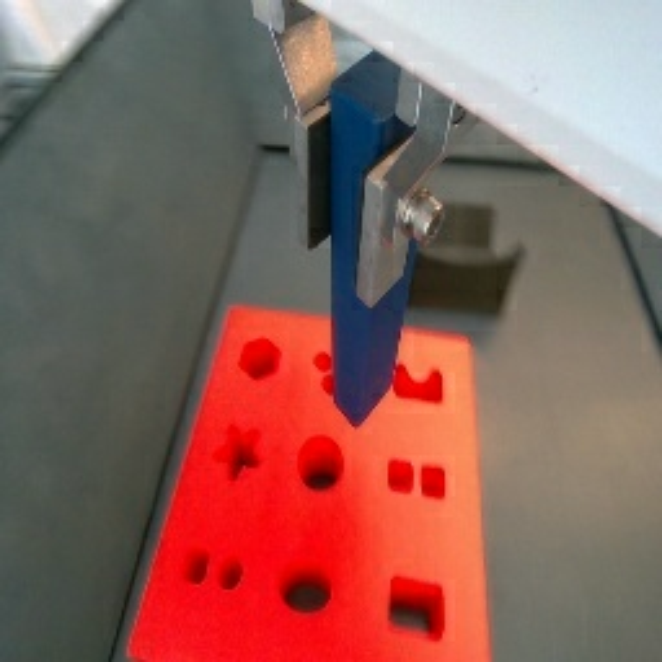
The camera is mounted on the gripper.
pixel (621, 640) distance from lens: 0.300 m
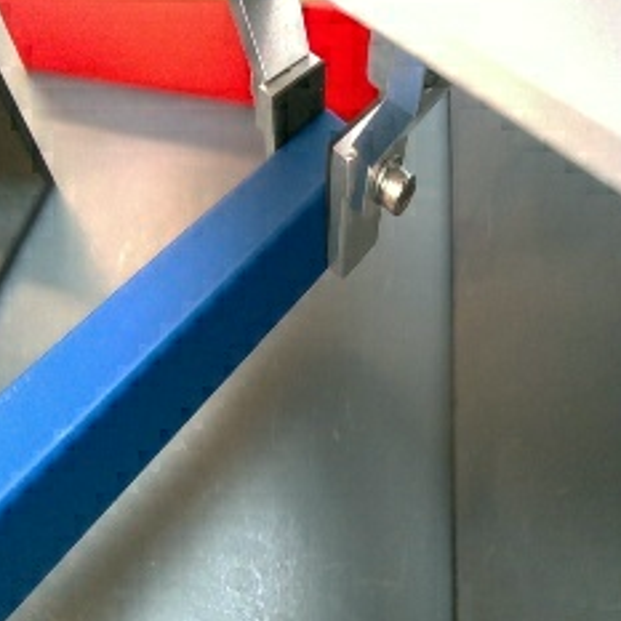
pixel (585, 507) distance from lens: 0.115 m
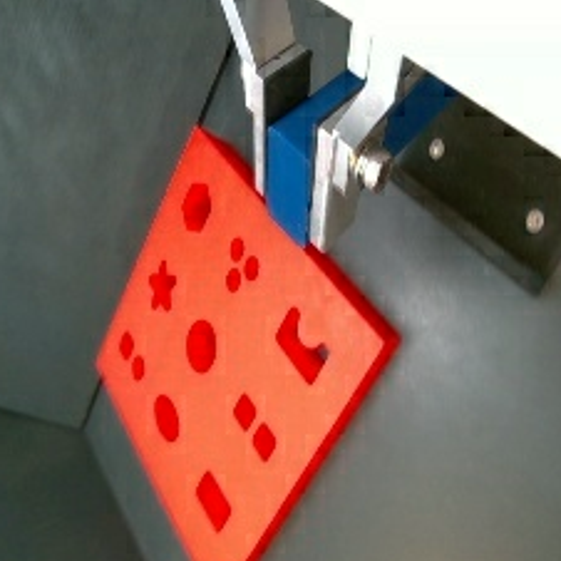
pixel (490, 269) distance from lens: 0.278 m
